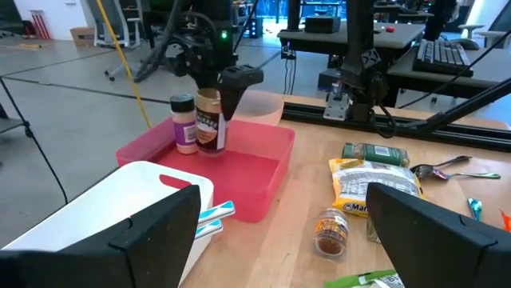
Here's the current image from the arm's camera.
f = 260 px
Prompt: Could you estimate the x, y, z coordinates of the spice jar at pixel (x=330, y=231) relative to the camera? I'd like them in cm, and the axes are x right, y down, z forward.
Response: (8.7, 10.1, 30.8)

